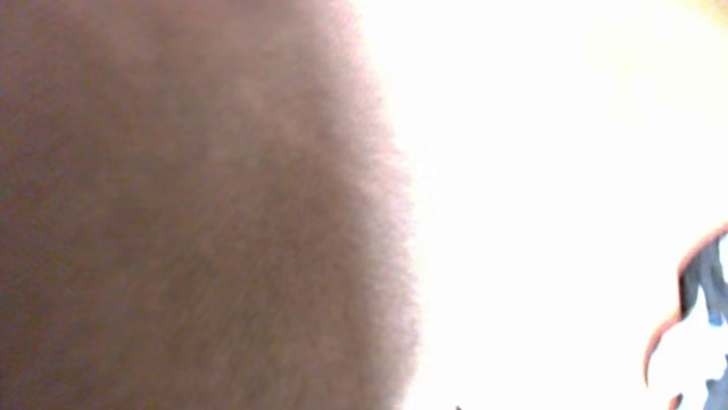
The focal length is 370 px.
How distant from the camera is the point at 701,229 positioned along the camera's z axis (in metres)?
0.533

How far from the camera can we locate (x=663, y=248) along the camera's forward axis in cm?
49.8

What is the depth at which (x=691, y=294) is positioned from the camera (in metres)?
0.526

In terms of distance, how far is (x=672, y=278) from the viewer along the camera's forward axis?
517 millimetres

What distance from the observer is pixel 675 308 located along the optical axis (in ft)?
1.737

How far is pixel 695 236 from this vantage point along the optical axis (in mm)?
529

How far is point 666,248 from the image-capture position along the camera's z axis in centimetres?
50.1

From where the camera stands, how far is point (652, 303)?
50.3cm

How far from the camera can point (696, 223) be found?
0.527 meters
